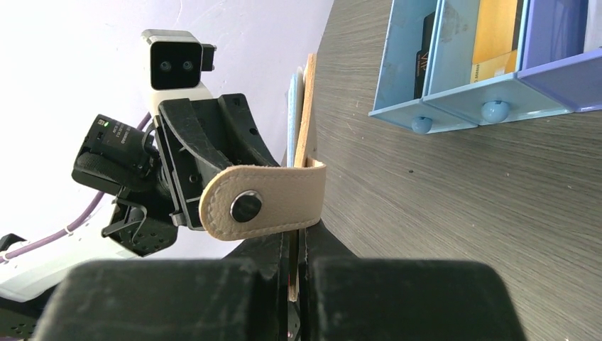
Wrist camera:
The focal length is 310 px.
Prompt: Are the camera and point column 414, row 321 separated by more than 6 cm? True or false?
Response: false

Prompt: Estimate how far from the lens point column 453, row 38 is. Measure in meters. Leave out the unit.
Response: 0.270

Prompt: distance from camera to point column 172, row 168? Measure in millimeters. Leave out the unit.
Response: 241

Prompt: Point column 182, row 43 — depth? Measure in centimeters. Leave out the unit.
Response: 24.0

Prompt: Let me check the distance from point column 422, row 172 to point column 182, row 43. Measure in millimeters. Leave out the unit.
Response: 271

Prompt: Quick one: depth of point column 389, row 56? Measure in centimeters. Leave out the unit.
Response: 33.3

